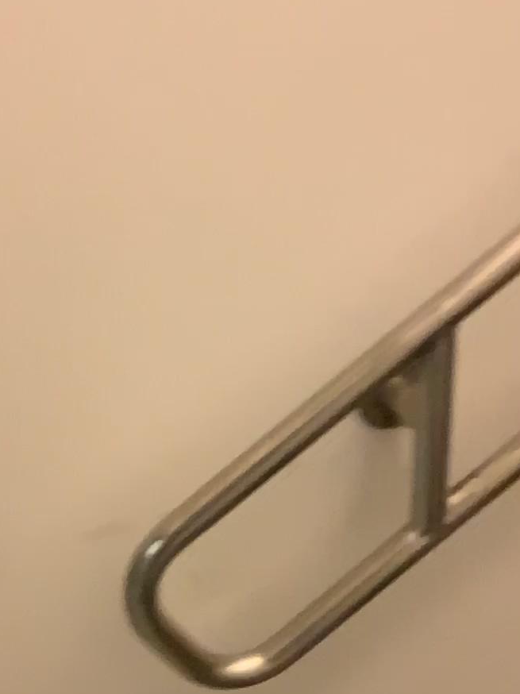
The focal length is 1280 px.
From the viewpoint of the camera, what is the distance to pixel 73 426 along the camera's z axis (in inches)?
44.4

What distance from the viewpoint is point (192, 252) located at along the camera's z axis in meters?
1.11

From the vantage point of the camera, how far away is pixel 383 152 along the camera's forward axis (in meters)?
1.14

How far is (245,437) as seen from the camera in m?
1.19

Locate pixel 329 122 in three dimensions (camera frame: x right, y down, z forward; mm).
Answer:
(59, -193, 1116)

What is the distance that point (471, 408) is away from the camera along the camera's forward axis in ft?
4.13

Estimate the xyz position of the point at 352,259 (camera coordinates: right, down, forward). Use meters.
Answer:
(0.08, -0.08, 1.17)

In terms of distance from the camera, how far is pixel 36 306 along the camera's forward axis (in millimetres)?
1076

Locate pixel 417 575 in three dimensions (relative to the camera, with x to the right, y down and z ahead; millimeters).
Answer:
(163, 235, 1322)

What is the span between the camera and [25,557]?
1.15 metres

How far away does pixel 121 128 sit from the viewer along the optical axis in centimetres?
105

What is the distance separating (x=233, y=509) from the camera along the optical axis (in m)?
1.22
